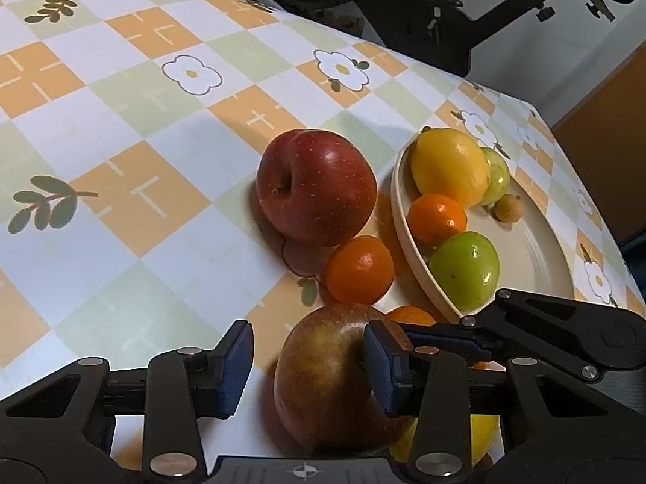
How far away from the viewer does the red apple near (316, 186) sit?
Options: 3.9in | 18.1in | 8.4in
8.4in
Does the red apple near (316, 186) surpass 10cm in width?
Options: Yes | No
No
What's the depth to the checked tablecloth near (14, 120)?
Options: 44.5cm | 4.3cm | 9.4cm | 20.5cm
20.5cm
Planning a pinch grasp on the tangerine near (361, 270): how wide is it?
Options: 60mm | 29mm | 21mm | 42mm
42mm
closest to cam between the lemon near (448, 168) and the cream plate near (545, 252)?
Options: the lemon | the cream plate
the lemon
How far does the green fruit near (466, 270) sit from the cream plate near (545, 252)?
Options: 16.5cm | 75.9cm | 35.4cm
16.5cm
